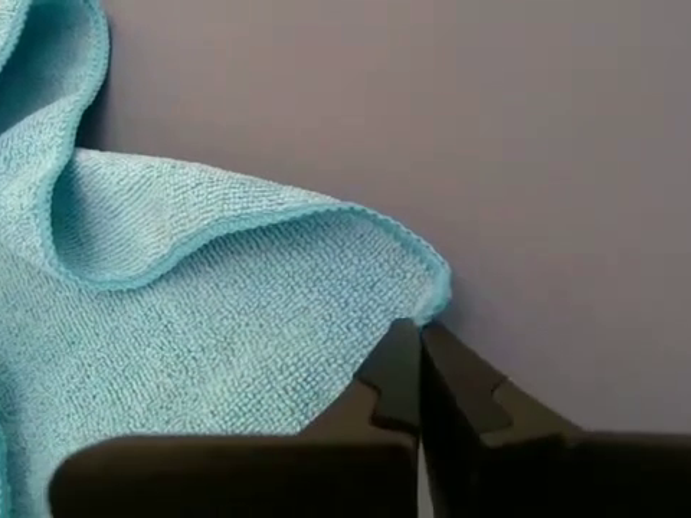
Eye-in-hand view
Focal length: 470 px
depth at the surface at (383, 386) = 0.07 metres.
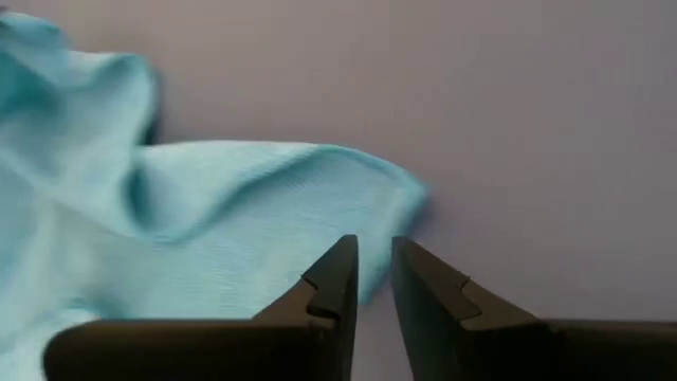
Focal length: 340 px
depth at the surface at (453, 291) = 0.07 metres.
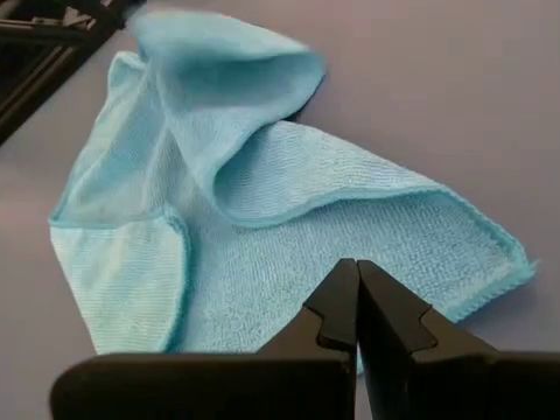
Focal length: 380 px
depth at the surface at (67, 146) = 0.45 metres.
